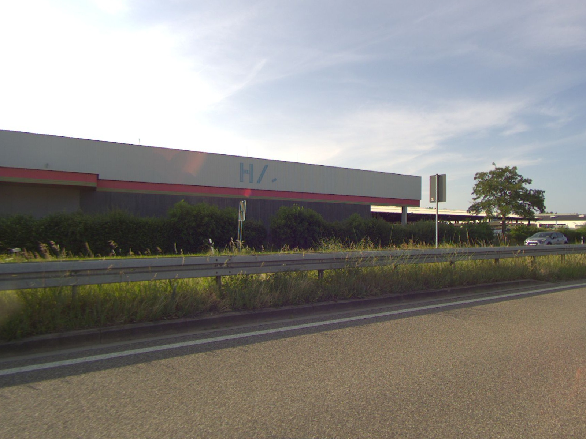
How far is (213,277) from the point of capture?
579 centimetres

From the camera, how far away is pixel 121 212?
2602 centimetres

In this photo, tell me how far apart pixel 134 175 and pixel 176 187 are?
396 cm

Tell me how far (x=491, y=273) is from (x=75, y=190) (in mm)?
34288

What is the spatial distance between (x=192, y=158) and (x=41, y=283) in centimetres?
3431

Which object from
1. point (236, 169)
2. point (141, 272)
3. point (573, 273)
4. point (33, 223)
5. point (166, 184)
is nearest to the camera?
point (141, 272)

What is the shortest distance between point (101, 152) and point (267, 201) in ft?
56.4

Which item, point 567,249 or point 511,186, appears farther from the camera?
point 511,186

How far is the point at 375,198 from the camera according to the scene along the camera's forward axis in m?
49.7

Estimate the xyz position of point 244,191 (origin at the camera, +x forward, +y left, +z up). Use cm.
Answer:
(4039, 537, 302)

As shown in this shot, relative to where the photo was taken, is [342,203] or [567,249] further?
[342,203]

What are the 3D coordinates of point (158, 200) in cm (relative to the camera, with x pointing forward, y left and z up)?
(3598, 1328, 183)

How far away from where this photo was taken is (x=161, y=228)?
2677 cm

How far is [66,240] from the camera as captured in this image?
2409 cm

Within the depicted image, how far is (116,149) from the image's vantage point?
34.1 meters

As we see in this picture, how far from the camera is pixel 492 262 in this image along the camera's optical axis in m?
9.48

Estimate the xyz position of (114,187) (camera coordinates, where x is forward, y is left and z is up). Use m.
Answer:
(34.18, 16.63, 2.87)

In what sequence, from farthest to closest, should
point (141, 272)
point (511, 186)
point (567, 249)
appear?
1. point (511, 186)
2. point (567, 249)
3. point (141, 272)

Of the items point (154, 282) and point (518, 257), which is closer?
point (154, 282)

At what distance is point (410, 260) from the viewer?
809cm

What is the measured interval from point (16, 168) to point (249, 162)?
813 inches

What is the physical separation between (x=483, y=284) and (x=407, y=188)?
46.4m

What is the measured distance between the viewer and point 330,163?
45909mm
